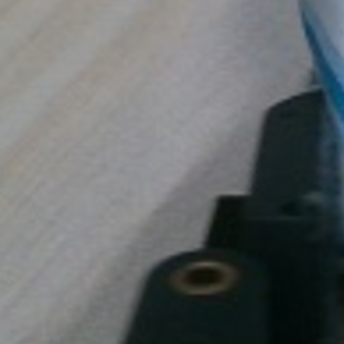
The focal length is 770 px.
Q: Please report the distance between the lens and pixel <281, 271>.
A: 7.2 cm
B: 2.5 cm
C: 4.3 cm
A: A
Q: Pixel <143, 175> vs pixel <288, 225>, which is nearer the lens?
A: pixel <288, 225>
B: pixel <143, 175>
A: A
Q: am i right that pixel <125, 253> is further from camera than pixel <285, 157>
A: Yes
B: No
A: A
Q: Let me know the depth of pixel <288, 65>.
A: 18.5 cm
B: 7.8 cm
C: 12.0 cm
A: C
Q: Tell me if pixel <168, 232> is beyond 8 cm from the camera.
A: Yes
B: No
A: A
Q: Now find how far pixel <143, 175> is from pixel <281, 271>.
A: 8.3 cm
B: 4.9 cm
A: B
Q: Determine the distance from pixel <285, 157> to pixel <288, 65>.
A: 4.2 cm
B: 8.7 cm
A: A
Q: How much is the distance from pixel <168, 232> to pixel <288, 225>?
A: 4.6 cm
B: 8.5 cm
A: A
